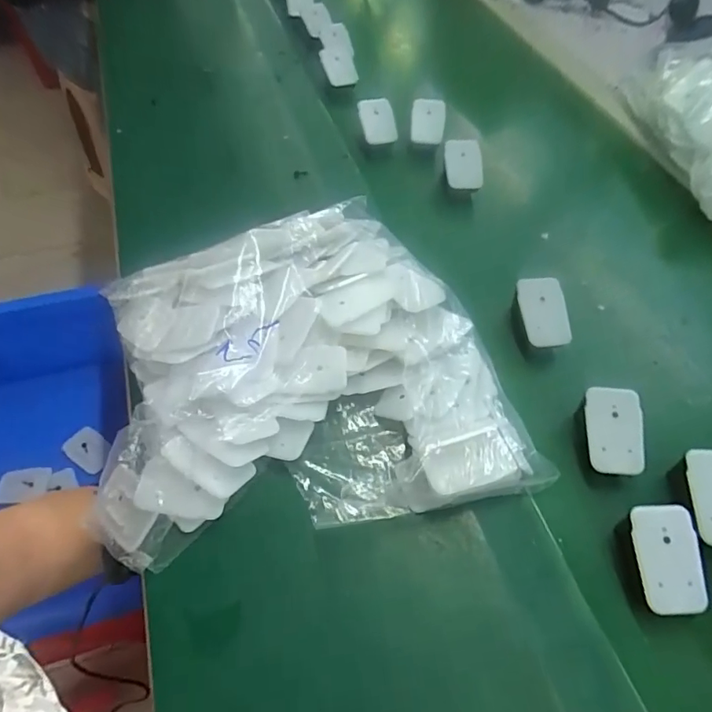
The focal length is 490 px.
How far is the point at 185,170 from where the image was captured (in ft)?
3.971

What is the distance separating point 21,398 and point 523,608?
2.199ft

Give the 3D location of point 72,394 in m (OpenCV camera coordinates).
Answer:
(-0.386, 0.052, 0.675)

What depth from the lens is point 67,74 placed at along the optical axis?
1.097 meters

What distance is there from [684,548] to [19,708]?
40.0cm

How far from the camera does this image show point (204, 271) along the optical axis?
17.49 inches

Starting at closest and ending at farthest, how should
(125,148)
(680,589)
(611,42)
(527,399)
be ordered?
(680,589), (527,399), (611,42), (125,148)

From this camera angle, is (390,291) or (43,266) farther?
(43,266)

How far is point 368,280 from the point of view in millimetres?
452

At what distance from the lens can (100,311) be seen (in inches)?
24.74

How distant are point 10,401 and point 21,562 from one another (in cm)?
39.0

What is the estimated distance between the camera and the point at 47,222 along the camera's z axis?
1.441 metres

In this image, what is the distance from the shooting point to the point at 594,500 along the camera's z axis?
401mm

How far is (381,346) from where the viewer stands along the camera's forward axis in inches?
17.15

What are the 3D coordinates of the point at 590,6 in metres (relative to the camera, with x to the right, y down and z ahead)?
(0.408, -0.608, 0.861)

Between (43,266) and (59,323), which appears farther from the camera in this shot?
(43,266)

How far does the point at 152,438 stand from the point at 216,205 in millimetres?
1038

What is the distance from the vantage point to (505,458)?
380mm

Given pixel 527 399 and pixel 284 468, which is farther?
pixel 527 399

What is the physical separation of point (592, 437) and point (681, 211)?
1.194 feet

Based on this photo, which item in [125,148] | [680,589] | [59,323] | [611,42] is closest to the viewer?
[680,589]

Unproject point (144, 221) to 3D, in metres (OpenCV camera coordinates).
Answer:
(-0.581, -0.371, 1.363)

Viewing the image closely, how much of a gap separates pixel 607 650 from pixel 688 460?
15.2 centimetres
